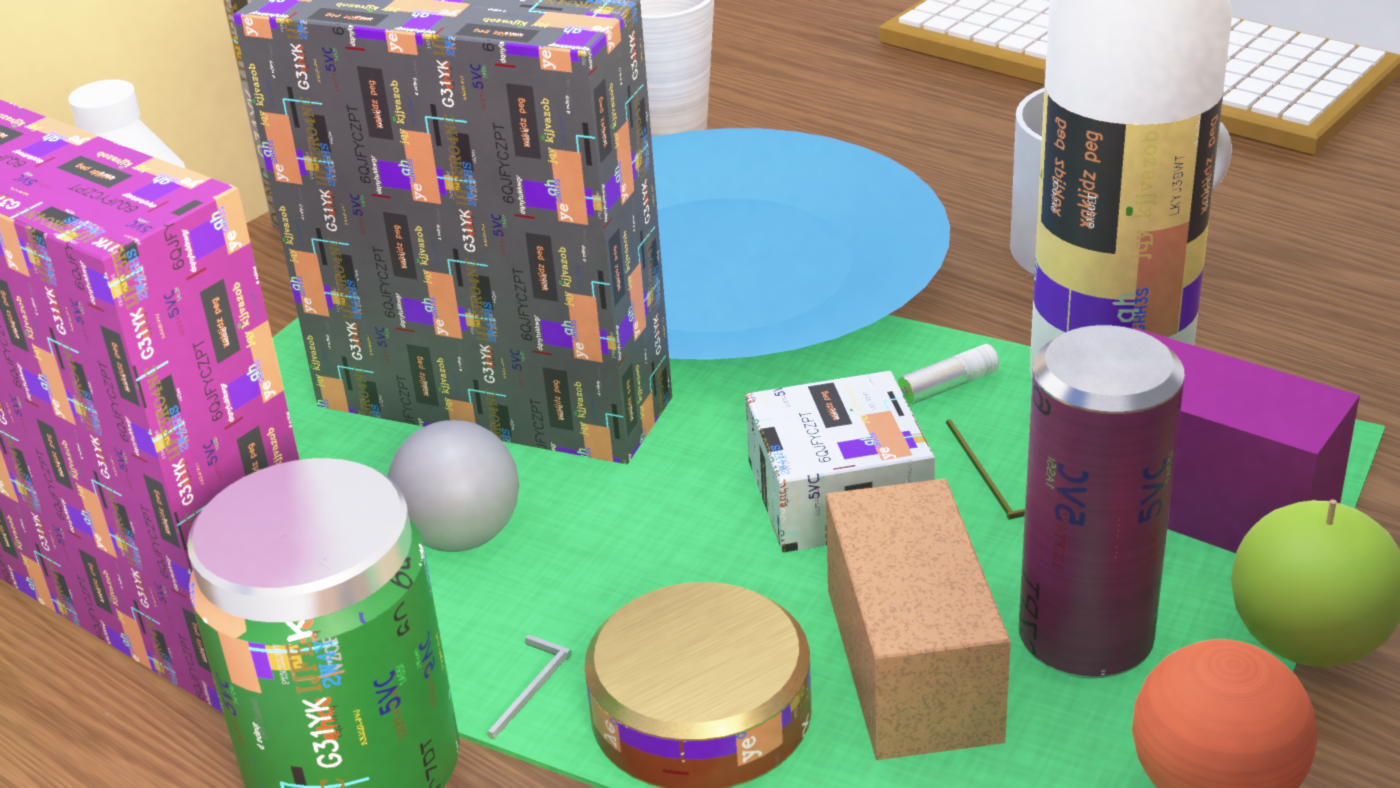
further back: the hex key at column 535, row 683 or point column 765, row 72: point column 765, row 72
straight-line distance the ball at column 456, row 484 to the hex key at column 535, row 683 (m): 0.09
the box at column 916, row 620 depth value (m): 0.67
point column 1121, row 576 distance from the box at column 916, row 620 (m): 0.08
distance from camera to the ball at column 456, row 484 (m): 0.76
